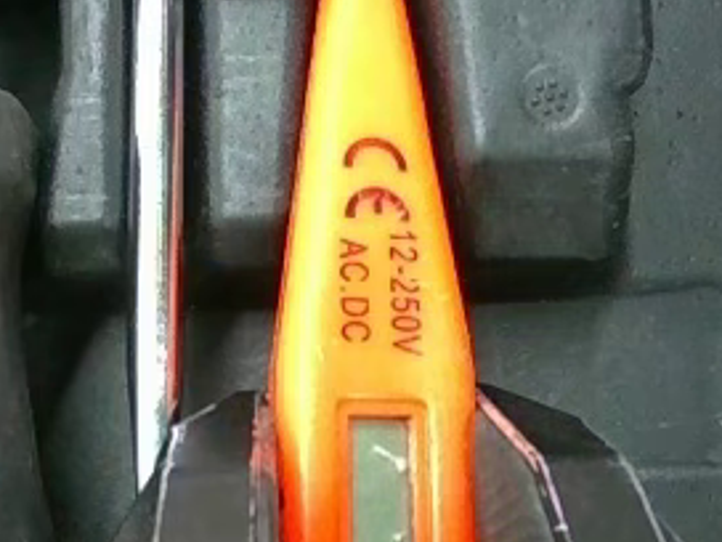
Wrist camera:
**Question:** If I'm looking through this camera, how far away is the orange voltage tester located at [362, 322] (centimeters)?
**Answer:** 9 cm.

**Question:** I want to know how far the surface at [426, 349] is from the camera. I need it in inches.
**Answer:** 4 in.

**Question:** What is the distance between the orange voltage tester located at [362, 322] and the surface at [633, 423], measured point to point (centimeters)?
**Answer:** 4 cm.

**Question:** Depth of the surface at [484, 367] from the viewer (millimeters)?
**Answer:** 112 mm.

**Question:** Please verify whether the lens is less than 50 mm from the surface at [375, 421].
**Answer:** No.

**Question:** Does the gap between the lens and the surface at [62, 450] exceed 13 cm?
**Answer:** No.

